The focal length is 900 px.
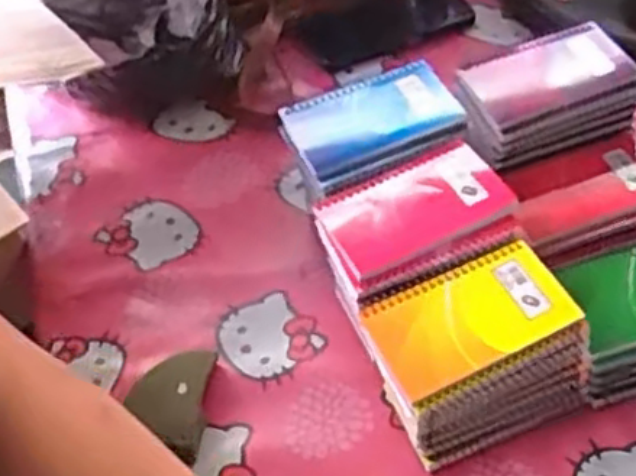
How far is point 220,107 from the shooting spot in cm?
92.8

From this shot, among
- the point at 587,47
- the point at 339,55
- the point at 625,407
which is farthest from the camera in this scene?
the point at 339,55

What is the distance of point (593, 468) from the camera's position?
0.599 meters

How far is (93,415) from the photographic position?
1.277ft

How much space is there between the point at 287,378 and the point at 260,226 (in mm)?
157

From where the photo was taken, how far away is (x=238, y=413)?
2.214ft

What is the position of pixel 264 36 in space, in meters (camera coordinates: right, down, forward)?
(-0.046, -0.193, 0.935)

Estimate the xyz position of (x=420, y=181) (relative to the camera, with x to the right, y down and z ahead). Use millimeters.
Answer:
(80, -42, 694)

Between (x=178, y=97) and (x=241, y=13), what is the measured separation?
0.172 meters

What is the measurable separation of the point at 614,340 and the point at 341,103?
30.8cm

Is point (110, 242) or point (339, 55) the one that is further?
point (339, 55)

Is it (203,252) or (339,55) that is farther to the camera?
(339,55)

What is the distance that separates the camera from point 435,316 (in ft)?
1.966

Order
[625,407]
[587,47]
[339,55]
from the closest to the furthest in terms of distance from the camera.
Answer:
1. [625,407]
2. [587,47]
3. [339,55]

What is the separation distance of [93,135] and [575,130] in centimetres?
45.0

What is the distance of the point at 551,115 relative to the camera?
73.6 cm

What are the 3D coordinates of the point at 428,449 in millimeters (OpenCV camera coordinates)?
(78, 149, 620)

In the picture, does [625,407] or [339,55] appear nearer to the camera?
[625,407]

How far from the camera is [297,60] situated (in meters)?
0.925

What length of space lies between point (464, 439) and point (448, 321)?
8.6 centimetres

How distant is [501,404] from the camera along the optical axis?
1.955ft

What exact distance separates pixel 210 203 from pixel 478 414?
34.2cm

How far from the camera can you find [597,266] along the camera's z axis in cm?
65.6
